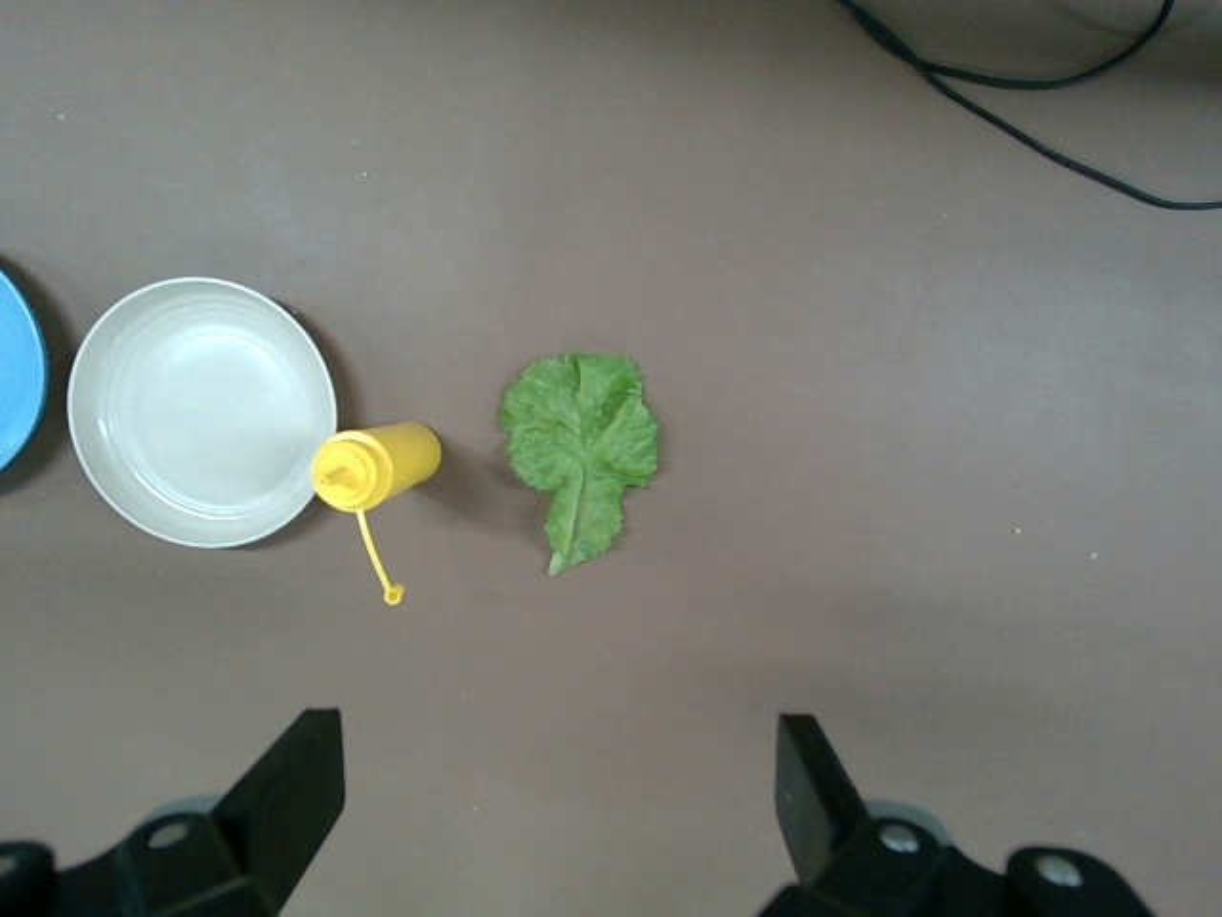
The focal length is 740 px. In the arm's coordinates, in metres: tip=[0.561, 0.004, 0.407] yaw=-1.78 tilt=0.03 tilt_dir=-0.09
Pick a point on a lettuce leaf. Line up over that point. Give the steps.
Lettuce leaf: pixel (579, 425)
Where the gripper would land: (598, 497)
Gap right in the picture ≈ -0.013 m
Gap up in the picture ≈ 0.055 m
Picture right, in the arm's axes = (cos(yaw), sin(yaw)) = (cos(-1.78), sin(-1.78)) = (-0.208, -0.978)
Picture up, in the arm's axes = (-sin(yaw), cos(yaw)) = (0.978, -0.208)
Move = gap right * picture right + gap up * picture up = -0.013 * (-0.208, -0.978) + 0.055 * (0.978, -0.208) = (0.056, 0.001) m
Goal = tip + move = (0.561, 0.004) + (0.056, 0.001) = (0.617, 0.005) m
Distance to move = sqrt(0.056^2 + 0.001^2) = 0.056 m
Lined up to begin with (within 0.02 m)? 0.056 >= 0.02, so no
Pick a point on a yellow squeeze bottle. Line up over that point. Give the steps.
Yellow squeeze bottle: pixel (363, 467)
Where the gripper would land: (598, 497)
Gap right in the picture ≈ -0.131 m
Gap up in the picture ≈ 0.038 m
Picture right, in the arm's axes = (cos(yaw), sin(yaw)) = (cos(-1.78), sin(-1.78)) = (-0.208, -0.978)
Picture up, in the arm's axes = (-sin(yaw), cos(yaw)) = (0.978, -0.208)
Move = gap right * picture right + gap up * picture up = -0.131 * (-0.208, -0.978) + 0.038 * (0.978, -0.208) = (0.064, 0.120) m
Goal = tip + move = (0.561, 0.004) + (0.064, 0.120) = (0.625, 0.124) m
Distance to move = sqrt(0.064^2 + 0.120^2) = 0.136 m
Lined up to begin with (within 0.02 m)? 0.136 >= 0.02, so no
